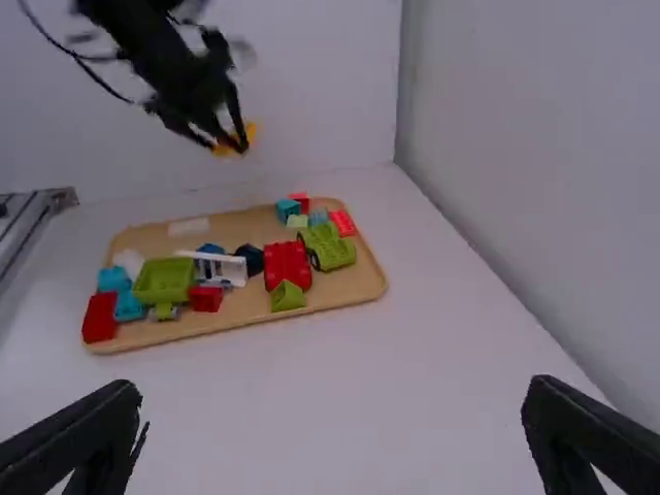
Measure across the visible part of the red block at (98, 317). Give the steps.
Actual size ≈ 3.5 cm
Edges: (84, 318), (115, 317)
Size in the image = sqrt((115 - 84)^2 + (318 - 317)^2) = 31 px
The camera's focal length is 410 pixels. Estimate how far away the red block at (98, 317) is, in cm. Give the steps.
Distance from the camera = focal length * actual size / size in the image = 410 * 3.5 / 31 = 46.3 cm
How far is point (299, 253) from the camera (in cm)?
56.0
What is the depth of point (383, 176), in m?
0.812
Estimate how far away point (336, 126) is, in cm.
79.2
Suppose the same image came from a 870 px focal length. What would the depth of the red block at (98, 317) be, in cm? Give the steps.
Distance from the camera = focal length * actual size / size in the image = 870 * 3.5 / 31 = 98.2 cm
